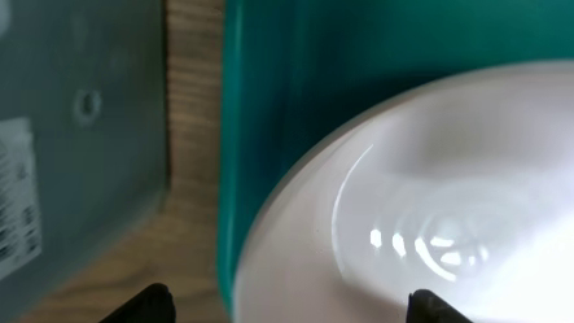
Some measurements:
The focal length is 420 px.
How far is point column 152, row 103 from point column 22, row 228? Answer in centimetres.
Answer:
5.3
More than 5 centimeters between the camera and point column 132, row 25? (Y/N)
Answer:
Y
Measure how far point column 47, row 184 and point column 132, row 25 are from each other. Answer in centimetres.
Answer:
4.8
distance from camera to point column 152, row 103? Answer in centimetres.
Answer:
13.1
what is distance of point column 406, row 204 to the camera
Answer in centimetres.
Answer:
11.7
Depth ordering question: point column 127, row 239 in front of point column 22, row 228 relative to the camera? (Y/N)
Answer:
N
